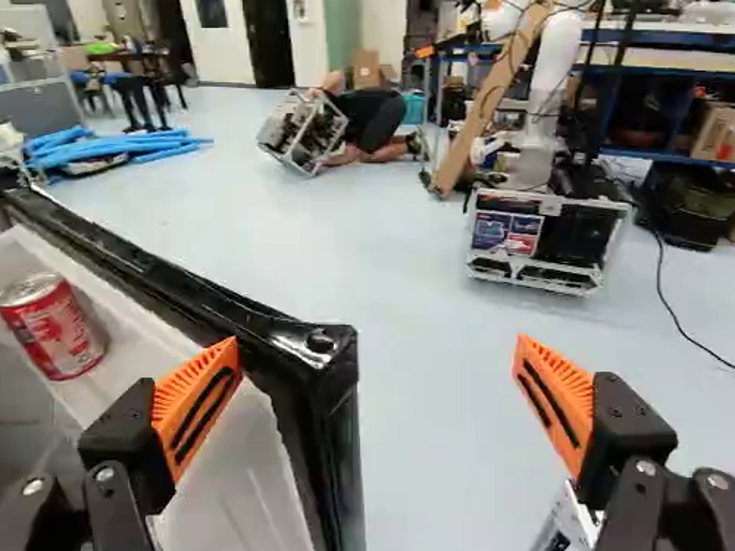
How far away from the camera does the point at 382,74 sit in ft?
18.784

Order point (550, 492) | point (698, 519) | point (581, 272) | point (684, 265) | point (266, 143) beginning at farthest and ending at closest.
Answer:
point (266, 143), point (684, 265), point (581, 272), point (550, 492), point (698, 519)

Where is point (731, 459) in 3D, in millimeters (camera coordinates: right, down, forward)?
(991, 501, 903)

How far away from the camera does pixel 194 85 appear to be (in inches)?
262.44

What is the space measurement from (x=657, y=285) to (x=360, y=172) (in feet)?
6.673

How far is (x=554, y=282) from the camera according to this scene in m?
1.412

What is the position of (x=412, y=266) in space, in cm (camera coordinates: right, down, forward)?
(21.6, -4.0, 166.6)

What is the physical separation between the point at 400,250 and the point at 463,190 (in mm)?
944

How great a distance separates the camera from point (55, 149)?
8.863ft

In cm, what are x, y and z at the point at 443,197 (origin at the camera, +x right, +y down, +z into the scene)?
(51.4, -52.4, 234.5)

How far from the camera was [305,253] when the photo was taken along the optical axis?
1.766 metres

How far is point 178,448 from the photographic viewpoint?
13.0 cm

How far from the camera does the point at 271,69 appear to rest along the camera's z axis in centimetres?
622.1

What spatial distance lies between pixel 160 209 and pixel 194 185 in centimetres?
41.1

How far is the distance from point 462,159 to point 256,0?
571.8cm

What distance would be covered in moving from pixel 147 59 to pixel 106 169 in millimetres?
2525

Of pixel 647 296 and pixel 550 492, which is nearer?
pixel 550 492

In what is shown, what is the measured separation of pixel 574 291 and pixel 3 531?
1.608 meters

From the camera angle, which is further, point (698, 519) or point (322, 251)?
point (322, 251)

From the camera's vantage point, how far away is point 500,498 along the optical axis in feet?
2.734

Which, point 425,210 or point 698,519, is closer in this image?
point 698,519

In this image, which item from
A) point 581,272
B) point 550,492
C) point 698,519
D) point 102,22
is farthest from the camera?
point 102,22

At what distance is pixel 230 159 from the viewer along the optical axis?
10.084ft
